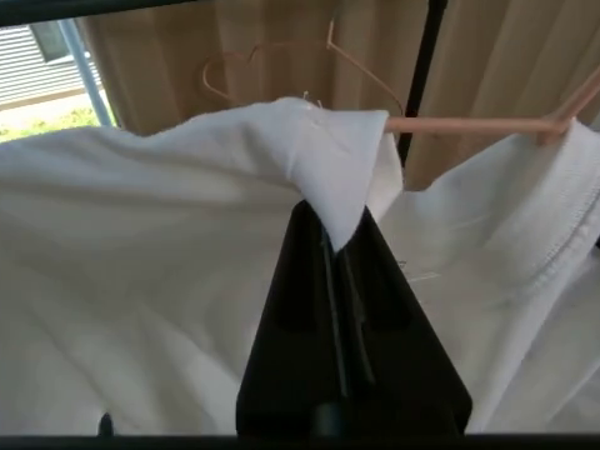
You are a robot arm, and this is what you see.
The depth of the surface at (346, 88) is 24 inches.
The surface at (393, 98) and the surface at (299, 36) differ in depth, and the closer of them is the surface at (299, 36).
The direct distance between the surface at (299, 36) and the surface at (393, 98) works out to 7 inches.
